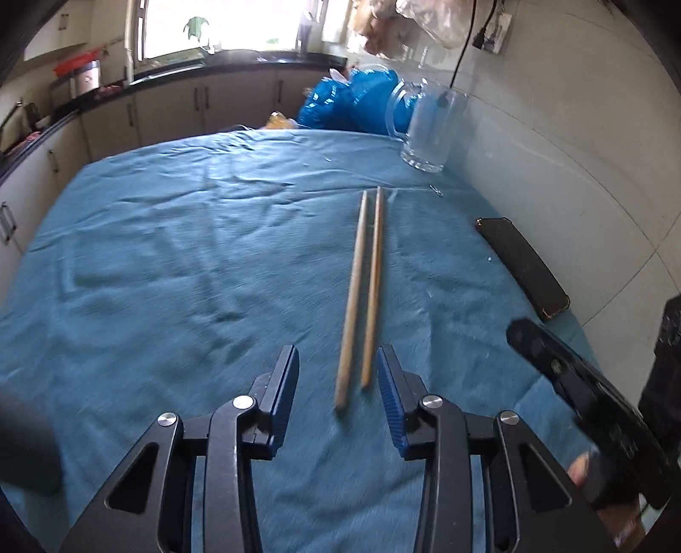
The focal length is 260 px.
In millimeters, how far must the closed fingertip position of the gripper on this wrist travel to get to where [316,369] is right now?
39

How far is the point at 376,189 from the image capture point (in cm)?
31.0

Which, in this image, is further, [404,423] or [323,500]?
[323,500]

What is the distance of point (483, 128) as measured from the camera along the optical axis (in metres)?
0.437

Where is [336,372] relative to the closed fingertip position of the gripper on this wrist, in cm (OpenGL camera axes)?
(-0.1, -2.2, -3.1)

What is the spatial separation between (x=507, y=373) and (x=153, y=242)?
33.8 centimetres

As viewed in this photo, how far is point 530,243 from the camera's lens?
402mm

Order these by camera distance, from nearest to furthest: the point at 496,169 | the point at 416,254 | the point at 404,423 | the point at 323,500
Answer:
the point at 404,423 < the point at 323,500 < the point at 416,254 < the point at 496,169

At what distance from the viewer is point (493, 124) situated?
40.8 centimetres

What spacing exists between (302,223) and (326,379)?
0.490 ft

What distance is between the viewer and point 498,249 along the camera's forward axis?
28.0cm

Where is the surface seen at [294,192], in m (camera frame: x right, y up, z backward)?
(-0.049, 0.103, -0.278)

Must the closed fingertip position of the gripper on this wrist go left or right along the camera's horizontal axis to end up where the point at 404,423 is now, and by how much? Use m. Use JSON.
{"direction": "right", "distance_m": 0.021}

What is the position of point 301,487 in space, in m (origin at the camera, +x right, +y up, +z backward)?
(-0.020, -0.113, -0.112)

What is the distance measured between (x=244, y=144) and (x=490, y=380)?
1.414ft

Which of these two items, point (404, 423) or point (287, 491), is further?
point (287, 491)

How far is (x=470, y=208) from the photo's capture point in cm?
33.8

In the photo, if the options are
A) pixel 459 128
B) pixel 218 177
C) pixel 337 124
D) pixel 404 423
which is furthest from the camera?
pixel 337 124

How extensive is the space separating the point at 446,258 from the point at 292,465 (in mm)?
232

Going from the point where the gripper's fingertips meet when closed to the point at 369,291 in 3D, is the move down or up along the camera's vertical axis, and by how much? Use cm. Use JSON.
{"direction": "up", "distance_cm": 2.9}

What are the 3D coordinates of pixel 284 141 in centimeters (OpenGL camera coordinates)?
(-8.5, 23.0, -36.9)

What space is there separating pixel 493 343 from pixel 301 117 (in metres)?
0.744

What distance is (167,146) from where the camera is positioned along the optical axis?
32.3cm

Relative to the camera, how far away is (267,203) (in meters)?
0.258

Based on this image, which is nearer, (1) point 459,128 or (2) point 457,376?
(2) point 457,376

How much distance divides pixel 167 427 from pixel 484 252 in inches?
12.88

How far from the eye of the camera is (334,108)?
568 mm
